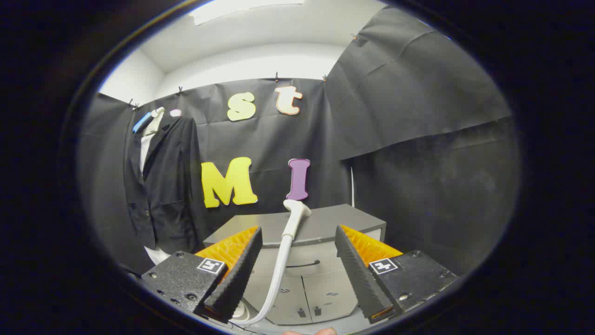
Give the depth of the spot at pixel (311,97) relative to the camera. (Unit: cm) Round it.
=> Looks like 98 centimeters.
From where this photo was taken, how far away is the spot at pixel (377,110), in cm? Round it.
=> I'd say 52 centimeters.
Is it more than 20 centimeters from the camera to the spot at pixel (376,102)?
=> Yep
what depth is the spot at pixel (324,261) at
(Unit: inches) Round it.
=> The depth is 14 inches.
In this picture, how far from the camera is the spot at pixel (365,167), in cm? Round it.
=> Around 79 centimeters.
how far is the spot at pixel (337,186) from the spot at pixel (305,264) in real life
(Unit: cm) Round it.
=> Somewhere around 68 centimeters.
